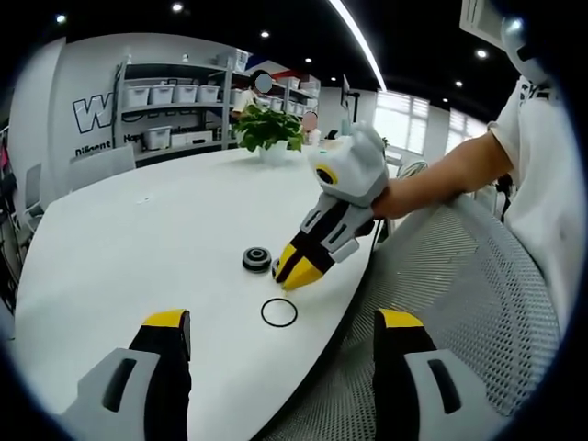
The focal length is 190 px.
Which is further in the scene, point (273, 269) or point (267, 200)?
point (267, 200)

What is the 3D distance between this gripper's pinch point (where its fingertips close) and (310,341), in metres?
0.104

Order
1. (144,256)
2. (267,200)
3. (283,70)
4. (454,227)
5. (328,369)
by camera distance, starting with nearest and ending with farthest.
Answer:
(328,369) < (454,227) < (144,256) < (267,200) < (283,70)

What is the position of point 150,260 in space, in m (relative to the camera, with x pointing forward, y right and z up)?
(0.262, -0.232, -0.060)

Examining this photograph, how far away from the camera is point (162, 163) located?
3.103ft

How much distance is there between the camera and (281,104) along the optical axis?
3256 mm

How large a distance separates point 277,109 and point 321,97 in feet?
9.765

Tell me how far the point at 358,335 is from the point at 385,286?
8.9 centimetres

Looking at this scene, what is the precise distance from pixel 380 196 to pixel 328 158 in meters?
0.082

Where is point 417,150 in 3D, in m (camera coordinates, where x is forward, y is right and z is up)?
(4.452, 3.757, 2.162)

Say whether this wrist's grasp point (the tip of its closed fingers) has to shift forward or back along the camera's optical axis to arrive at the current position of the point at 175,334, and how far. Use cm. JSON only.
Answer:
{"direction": "back", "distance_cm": 4.4}

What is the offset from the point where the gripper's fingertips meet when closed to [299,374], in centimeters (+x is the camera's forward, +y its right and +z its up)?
(3.6, 0.8, -9.1)

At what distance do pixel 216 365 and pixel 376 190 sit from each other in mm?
245

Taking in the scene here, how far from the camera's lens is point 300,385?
143 millimetres

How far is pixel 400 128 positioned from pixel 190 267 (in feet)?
20.130

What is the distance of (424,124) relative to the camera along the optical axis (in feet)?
13.239

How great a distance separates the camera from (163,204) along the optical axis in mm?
452

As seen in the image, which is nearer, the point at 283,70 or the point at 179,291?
the point at 179,291

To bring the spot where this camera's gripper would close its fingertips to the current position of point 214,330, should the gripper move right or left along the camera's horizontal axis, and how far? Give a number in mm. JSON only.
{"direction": "left", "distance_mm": 87}

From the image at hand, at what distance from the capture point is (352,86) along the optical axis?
183.44 inches

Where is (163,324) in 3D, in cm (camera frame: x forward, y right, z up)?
(7.6, -6.5, -5.2)

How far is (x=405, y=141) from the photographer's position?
455.7 centimetres

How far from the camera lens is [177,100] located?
1642mm

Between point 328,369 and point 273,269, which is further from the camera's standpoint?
point 273,269

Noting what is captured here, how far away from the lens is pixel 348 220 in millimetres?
207

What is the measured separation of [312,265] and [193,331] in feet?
0.514

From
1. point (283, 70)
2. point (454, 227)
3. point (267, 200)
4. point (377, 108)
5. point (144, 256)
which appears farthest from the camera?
point (377, 108)
